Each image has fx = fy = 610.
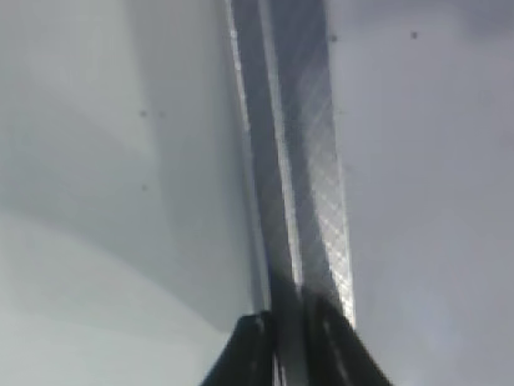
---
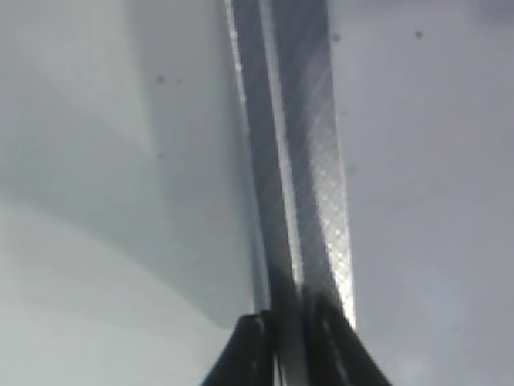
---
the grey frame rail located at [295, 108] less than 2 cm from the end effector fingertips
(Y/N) N.
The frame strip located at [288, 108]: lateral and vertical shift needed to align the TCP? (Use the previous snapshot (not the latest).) 0 cm left, 5 cm up.
